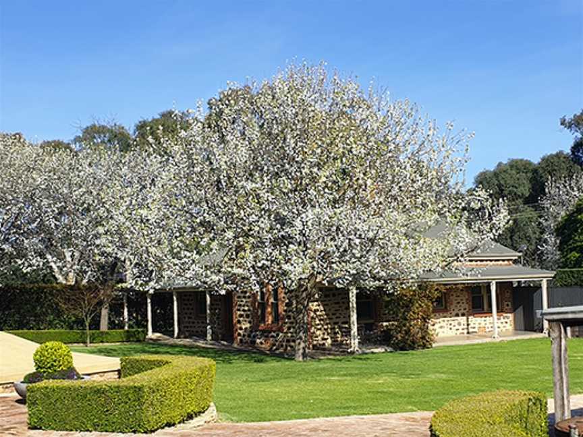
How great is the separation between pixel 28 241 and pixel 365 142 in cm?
1646

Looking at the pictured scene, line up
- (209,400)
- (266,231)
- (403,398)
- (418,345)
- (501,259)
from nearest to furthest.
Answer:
1. (209,400)
2. (403,398)
3. (266,231)
4. (418,345)
5. (501,259)

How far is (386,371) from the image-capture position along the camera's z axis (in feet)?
65.5

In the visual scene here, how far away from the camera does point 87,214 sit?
1289 inches

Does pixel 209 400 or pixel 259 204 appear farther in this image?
pixel 259 204

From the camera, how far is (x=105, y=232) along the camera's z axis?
98.6 ft

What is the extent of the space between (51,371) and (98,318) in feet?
67.6

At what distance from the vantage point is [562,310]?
10.1 meters

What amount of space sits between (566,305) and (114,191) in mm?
17421

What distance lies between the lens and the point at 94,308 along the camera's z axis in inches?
1287

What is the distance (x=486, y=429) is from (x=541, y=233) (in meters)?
47.0

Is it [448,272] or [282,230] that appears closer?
[282,230]

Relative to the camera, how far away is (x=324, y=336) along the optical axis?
26.8 m

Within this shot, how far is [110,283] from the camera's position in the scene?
1261 inches

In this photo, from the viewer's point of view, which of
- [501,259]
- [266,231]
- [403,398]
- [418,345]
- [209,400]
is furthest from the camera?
[501,259]

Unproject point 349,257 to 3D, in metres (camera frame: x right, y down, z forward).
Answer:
(1.50, 1.01, 20.69)

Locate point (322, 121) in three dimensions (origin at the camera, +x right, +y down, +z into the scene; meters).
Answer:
(0.85, -2.69, 22.12)

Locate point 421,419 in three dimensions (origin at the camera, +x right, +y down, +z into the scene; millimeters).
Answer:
(2041, 3155, 12531)

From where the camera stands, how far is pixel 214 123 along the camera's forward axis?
23875 millimetres

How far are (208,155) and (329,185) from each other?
12.1 ft

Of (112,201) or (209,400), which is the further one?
(112,201)

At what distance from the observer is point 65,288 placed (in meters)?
32.0

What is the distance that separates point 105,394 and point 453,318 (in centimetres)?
2031
